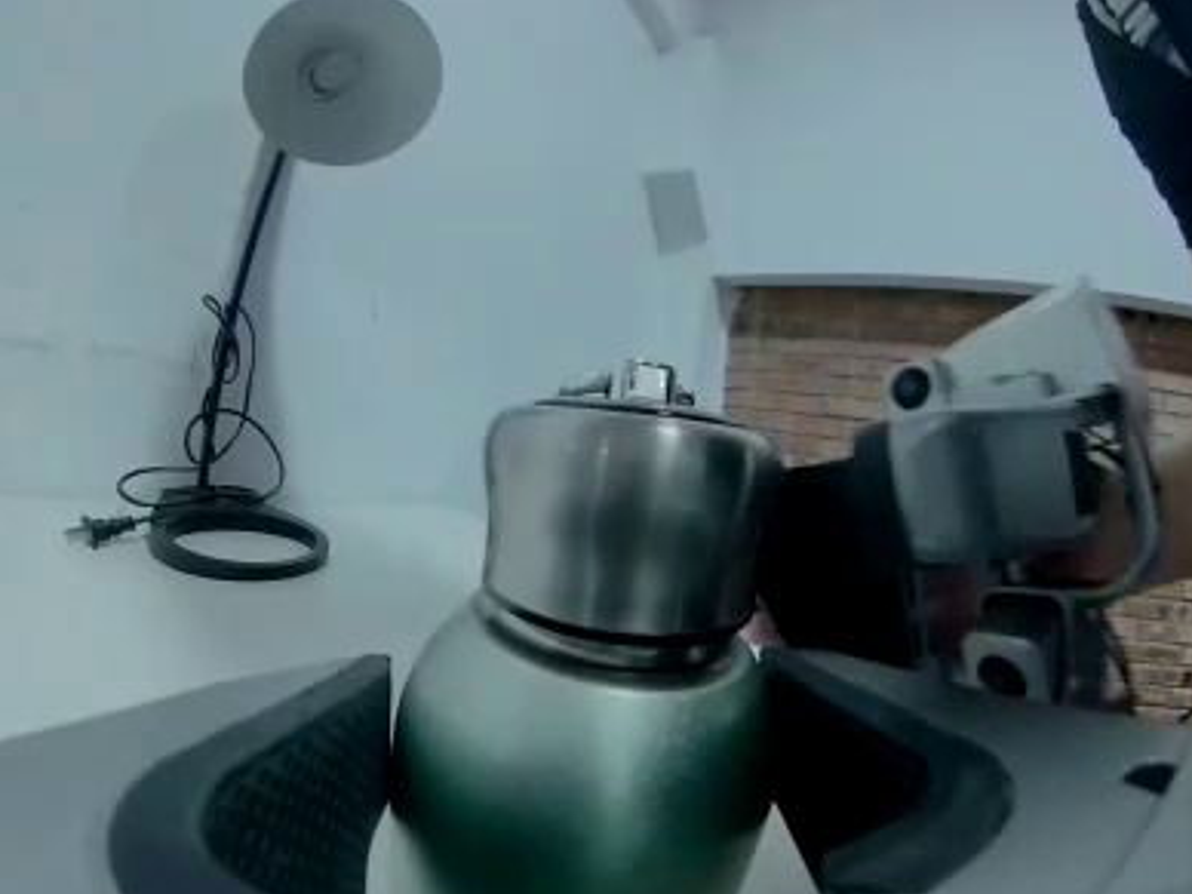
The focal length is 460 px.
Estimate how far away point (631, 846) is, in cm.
6.7
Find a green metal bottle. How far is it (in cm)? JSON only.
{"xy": [576, 834], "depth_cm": 6.7}
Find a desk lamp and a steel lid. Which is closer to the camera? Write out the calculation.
Desk lamp: at (336, 78), depth ≈ 29.8 cm
Steel lid: at (631, 511), depth ≈ 7.8 cm
Depths: 7.8 < 29.8
Answer: steel lid
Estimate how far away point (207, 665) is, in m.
0.173
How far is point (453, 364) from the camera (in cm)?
70.4
